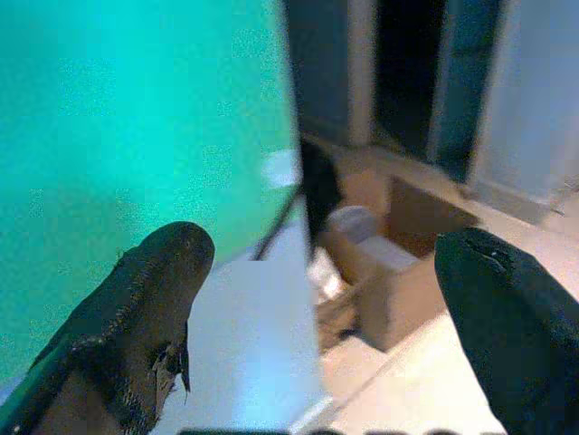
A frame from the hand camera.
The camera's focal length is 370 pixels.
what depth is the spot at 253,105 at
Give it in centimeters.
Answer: 34.9
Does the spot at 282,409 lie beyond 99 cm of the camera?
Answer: no
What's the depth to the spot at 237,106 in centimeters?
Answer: 33.9
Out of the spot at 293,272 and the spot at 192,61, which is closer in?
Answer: spot at 192,61
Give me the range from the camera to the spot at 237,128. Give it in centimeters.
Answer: 34.8
